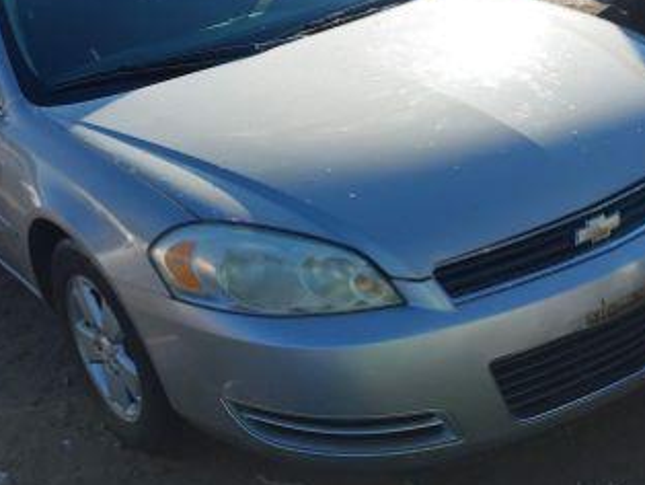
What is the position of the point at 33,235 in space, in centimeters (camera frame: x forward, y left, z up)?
(353, 93, 2)

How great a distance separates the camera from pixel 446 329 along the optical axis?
2560 mm

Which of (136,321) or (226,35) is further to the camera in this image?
(226,35)

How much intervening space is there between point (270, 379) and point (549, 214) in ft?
2.53

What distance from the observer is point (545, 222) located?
105 inches

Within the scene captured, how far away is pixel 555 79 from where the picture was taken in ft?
10.5

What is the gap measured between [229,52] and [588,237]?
1430 millimetres

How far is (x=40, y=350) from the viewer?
14.3ft

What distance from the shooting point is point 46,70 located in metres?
3.55

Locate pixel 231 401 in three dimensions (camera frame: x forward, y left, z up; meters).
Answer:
(2.79, 0.23, -0.40)

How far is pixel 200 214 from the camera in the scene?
9.11 ft

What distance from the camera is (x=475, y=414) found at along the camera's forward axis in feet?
8.73

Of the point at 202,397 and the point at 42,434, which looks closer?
the point at 202,397

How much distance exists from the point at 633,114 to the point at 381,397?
43.3 inches

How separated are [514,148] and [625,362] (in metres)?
0.60

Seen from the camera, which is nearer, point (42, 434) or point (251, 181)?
point (251, 181)

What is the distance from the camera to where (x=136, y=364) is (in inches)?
123

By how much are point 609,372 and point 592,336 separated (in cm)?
14

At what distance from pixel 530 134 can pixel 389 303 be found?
2.11 feet

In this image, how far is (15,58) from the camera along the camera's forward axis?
3584 millimetres

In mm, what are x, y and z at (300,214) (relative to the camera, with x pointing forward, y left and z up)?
(2699, 53, 67)
